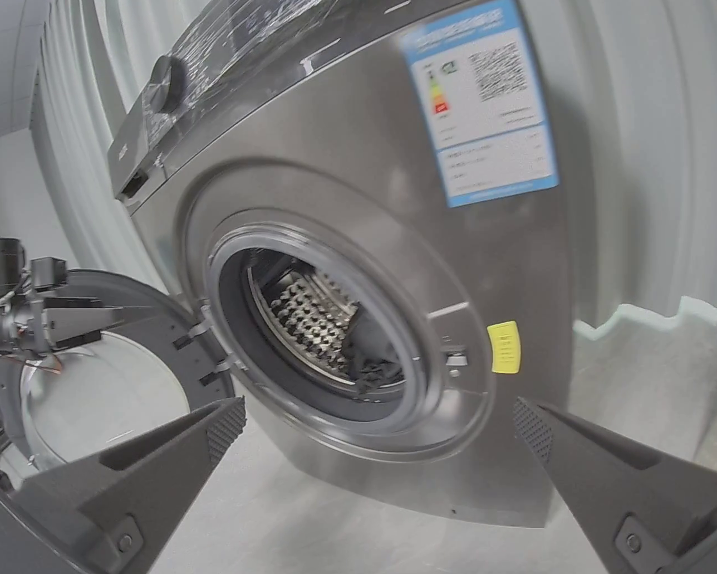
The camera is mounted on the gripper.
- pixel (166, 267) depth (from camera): 44 cm
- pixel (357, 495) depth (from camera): 61 cm
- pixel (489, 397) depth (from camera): 25 cm
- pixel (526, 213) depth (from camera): 16 cm
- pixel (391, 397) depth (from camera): 42 cm
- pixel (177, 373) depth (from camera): 42 cm
